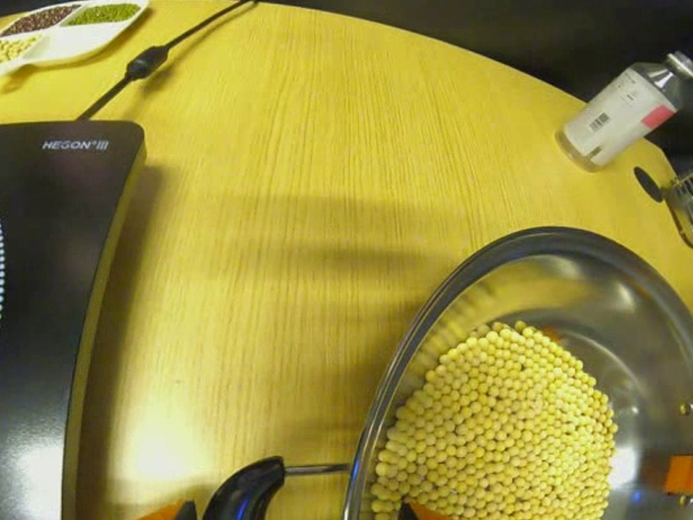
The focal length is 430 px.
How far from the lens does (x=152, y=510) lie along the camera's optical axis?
13.2 cm

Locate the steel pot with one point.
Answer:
(537, 438)

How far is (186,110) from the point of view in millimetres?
245

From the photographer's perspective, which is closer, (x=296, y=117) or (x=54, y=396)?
(x=54, y=396)

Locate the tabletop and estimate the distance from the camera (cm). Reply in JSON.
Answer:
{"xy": [275, 254], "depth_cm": 20.9}

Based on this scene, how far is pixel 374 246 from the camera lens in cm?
23.1

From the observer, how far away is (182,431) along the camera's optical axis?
6.10 inches

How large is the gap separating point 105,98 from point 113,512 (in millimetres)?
266

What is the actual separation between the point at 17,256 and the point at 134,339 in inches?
2.72

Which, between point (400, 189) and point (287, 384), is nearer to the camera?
point (287, 384)

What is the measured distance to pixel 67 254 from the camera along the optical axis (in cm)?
13.9

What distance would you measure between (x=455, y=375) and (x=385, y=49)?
1.121 feet

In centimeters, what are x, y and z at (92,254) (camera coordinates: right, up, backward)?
(-9.8, 0.7, -14.2)

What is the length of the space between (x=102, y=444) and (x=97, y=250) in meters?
0.094

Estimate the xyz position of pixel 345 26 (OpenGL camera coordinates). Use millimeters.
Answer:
(6, 273, -365)

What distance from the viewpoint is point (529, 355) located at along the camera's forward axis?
20.8cm

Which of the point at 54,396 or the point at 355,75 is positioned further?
the point at 355,75

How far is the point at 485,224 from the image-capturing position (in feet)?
0.887

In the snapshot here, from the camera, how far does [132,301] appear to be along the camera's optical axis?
176 mm
